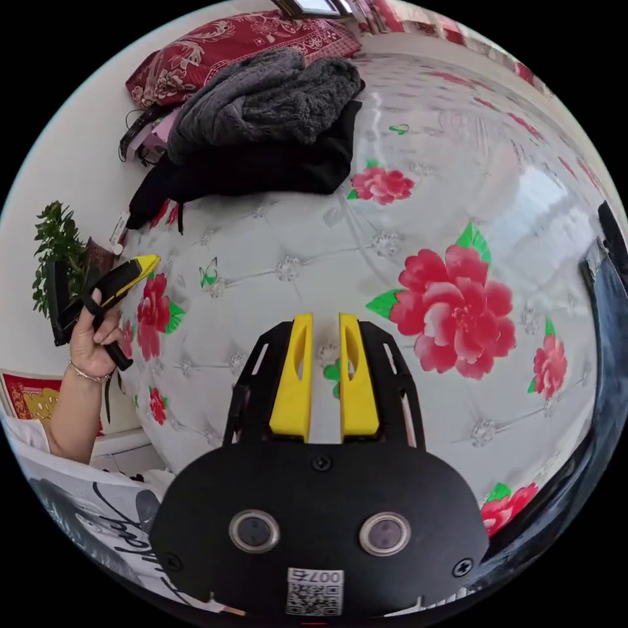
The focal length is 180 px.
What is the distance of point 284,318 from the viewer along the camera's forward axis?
0.668 feet

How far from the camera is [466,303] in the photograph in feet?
0.486

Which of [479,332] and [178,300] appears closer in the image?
[479,332]

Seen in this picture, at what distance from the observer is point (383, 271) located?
0.178m

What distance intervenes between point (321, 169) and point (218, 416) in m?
0.360

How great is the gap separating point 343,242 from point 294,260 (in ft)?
0.198

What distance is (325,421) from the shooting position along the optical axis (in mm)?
171

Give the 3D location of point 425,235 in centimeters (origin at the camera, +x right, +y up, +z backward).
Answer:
(11.9, 9.5, -16.9)

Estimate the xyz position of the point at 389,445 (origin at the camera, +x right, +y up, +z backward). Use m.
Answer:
(0.023, -0.038, -0.048)

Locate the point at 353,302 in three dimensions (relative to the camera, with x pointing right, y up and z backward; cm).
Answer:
(3.7, 2.0, -18.3)

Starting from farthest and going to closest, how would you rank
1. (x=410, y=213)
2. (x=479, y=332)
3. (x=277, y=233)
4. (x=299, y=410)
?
(x=277, y=233) → (x=410, y=213) → (x=479, y=332) → (x=299, y=410)

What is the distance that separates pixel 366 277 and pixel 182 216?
1.377ft

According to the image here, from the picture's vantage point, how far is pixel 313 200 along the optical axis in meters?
0.217

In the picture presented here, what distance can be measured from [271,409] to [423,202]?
0.254 meters

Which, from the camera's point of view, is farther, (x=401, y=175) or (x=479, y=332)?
(x=401, y=175)

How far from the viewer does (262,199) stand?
243mm

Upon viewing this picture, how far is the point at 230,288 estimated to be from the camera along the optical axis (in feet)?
0.773

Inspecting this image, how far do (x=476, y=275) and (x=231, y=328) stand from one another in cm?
29.4

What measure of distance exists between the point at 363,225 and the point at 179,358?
1.107 ft

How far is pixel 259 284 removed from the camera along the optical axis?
0.221 m

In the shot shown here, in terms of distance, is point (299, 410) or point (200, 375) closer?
point (299, 410)

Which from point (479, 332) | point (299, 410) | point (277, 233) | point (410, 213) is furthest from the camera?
point (277, 233)

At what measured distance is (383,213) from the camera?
0.613 ft
